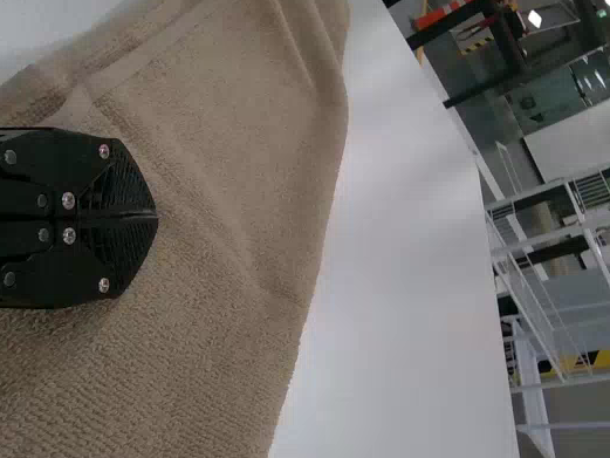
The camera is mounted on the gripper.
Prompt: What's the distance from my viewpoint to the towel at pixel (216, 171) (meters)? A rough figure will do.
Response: 0.23 meters

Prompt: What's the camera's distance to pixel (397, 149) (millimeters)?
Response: 546 millimeters

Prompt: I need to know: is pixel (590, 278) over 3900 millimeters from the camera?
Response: no

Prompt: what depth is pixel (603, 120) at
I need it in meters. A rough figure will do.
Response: 7.38 meters

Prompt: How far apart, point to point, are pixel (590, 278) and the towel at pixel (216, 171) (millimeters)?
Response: 2670 millimeters

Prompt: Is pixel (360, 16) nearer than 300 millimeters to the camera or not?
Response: no

